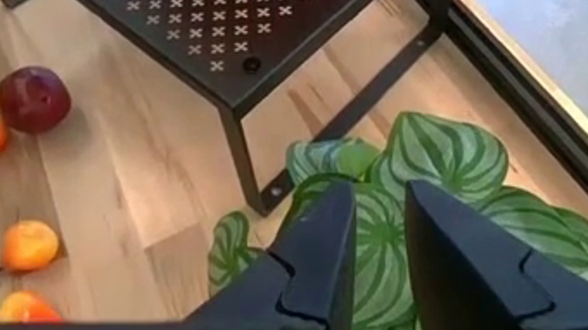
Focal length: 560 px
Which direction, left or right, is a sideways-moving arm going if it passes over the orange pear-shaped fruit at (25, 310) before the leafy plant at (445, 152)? Right.
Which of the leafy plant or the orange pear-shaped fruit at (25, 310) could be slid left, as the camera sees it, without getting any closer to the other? The orange pear-shaped fruit.
